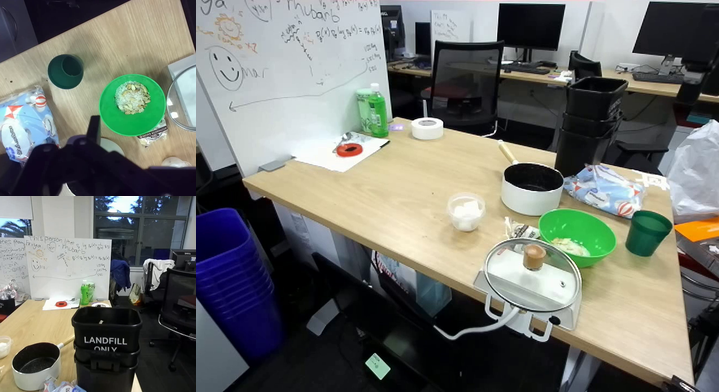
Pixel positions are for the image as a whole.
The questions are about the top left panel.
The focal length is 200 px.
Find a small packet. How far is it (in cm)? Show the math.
Pixel: (156, 133)
Endpoints: (142, 144), (166, 126)
Apparent size = √((166 - 142)² + (144 - 126)²) = 30 px
Real size ≈ 8.5 cm
Distance from the camera = focal length · real size / apparent size = 200 · 8.5 / 30 = 56.7 cm
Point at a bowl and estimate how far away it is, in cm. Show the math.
Pixel: (132, 127)
Endpoints: (99, 105), (165, 105)
Apparent size = 165 - 99 = 66 px
Real size ≈ 16.1 cm
Distance from the camera = focal length · real size / apparent size = 200 · 16.1 / 66 = 48.8 cm
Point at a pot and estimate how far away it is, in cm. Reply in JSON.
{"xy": [111, 145], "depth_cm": 56.6}
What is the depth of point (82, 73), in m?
0.44
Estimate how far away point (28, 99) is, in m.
0.48
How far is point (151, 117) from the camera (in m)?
0.51
